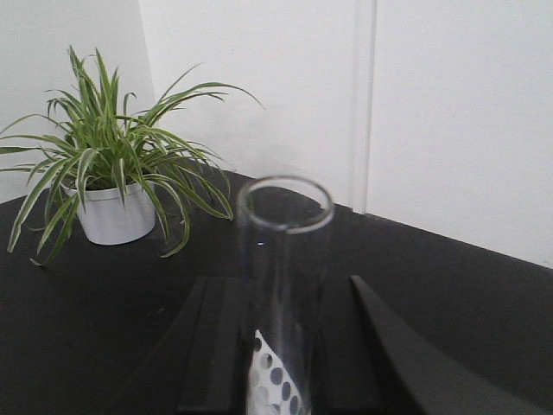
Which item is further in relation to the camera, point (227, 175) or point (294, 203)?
point (227, 175)

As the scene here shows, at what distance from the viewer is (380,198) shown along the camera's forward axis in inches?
35.87

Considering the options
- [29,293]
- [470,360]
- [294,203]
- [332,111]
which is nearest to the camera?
[294,203]

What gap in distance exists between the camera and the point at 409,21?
2.441ft

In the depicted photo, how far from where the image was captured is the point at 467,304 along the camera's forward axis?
26.11 inches

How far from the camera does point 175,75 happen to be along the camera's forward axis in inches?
47.61

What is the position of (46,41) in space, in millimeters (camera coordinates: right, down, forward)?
(-559, -372, 1044)

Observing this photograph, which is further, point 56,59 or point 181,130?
point 181,130

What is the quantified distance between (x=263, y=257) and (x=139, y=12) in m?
1.297

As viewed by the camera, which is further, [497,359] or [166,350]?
[497,359]

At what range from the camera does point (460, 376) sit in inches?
2.89

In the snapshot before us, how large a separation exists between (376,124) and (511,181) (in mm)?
263

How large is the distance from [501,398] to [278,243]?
4.7 centimetres

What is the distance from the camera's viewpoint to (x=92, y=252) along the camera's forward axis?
2.735ft

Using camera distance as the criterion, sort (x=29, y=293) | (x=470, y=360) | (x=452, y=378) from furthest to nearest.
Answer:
1. (x=29, y=293)
2. (x=470, y=360)
3. (x=452, y=378)

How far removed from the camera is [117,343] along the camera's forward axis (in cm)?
61.4

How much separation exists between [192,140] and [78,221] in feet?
1.400

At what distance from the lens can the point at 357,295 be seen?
4.09 inches

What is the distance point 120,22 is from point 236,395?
1.282 m

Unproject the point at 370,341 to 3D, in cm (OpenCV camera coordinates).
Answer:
(2.0, 3.1, 9.1)

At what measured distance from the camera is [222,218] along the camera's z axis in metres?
0.946

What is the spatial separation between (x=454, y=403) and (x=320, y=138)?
0.909 metres

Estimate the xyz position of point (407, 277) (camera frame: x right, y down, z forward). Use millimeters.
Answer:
(223, 143, 728)
